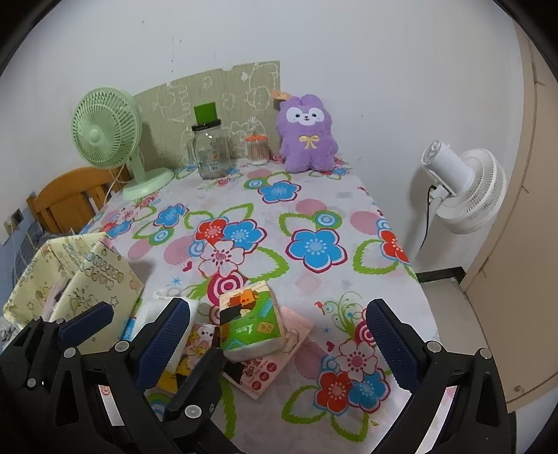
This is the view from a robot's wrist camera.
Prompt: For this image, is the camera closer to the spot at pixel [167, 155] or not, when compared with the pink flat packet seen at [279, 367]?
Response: Nope.

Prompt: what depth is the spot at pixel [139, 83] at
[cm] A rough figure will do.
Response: Approximately 42 cm.

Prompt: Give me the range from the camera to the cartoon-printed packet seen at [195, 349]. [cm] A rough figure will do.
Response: Approximately 16 cm.

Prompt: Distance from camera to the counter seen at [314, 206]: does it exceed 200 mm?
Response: Yep.

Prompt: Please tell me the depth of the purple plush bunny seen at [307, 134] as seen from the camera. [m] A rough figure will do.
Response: Approximately 0.44 m.

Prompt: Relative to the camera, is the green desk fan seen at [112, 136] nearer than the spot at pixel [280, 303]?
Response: Nope.

